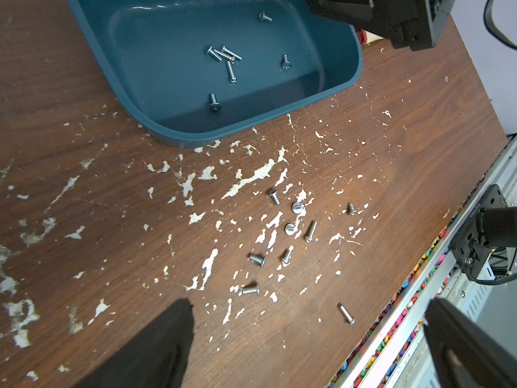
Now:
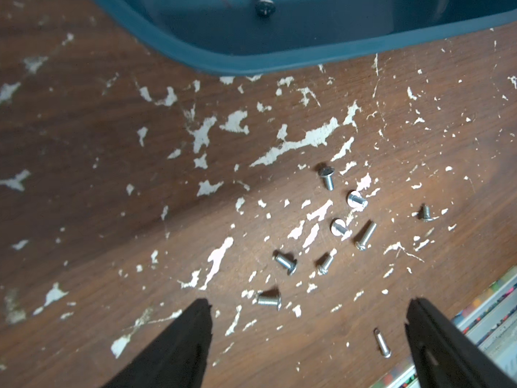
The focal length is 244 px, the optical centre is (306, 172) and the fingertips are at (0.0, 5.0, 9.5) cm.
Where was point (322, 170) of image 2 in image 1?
[270, 192]
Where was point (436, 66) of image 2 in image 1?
[331, 115]
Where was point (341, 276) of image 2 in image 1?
[301, 265]
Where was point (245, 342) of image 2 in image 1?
[239, 328]
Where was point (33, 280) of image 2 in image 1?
[87, 298]
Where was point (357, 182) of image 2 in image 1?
[296, 196]
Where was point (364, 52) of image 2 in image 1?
[278, 115]
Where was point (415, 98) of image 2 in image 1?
[322, 136]
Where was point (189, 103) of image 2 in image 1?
[177, 168]
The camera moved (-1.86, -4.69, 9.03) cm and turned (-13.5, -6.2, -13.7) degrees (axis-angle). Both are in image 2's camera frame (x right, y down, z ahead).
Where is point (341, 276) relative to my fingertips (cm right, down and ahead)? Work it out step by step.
In image 1: (301, 265)
Lens distortion: small
With the camera's turn undone = (301, 265) rotated by (13.5, 6.2, 13.7) degrees = (313, 203)
Shift in y = 203 - 276 = -73 px
Pixels from centre = 203 - 172 = 31 px
Depth = (focal length × move down - pixels from centre × move ahead) / shift = (244 × (-4.69) - 31 × 9.03) / (-73) = (-1144.36 - 279.93) / (-73) = -1424.29 / (-73) = 19.5 cm
Right of the camera ≈ 2.8 cm
Down from the camera ≈ 7.7 cm
Offset = (right, down, depth) - fingertips = (2.8, 7.7, 19.5) - (0.0, 5.0, 9.5) = (2.8, 2.7, 10.0) cm
Would the fingertips close on that exact spot? no
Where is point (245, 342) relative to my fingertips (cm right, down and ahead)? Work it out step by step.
In image 1: (239, 328)
Lens distortion: small
With the camera's turn undone = (239, 328) rotated by (13.5, 6.2, 13.7) degrees = (248, 240)
Shift in y = 240 - 342 = -102 px
Pixels from centre = 240 - 172 = 68 px
Depth = (focal length × move down - pixels from centre × move ahead) / shift = (244 × (-4.69) - 68 × 9.03) / (-102) = (-1144.36 - 614.04) / (-102) = -1758.4 / (-102) = 17.2 cm
Right of the camera ≈ -4.3 cm
Down from the camera ≈ 11.2 cm
Offset = (right, down, depth) - fingertips = (-4.3, 11.2, 17.2) - (0.0, 5.0, 9.5) = (-4.3, 6.2, 7.7) cm
Would the fingertips close on that exact spot? no
